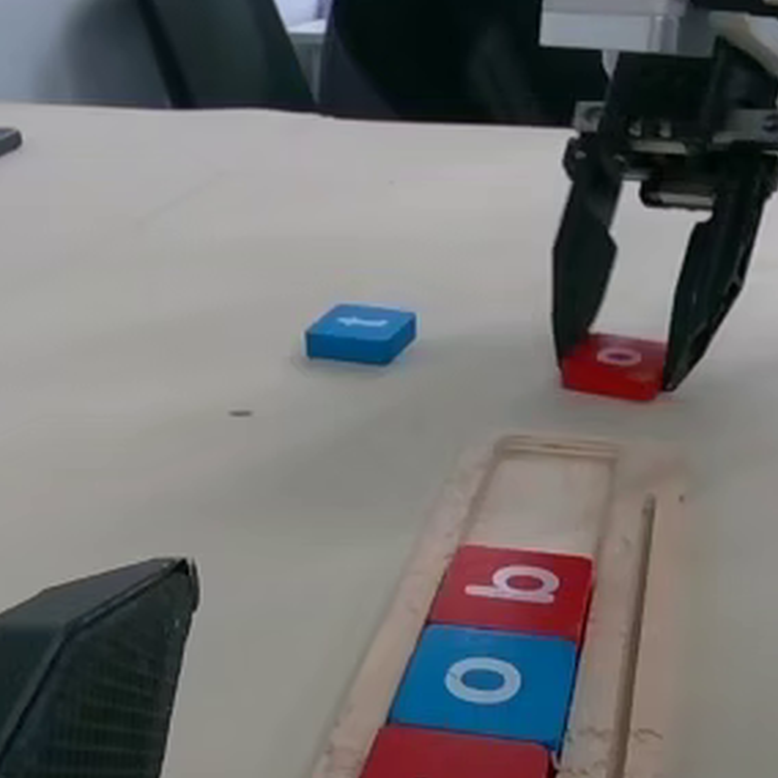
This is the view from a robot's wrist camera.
The blue block located at (491, 683) measures 3.5 cm across.
The blue block located at (491, 683) has a depth from the camera of 22.8 cm.
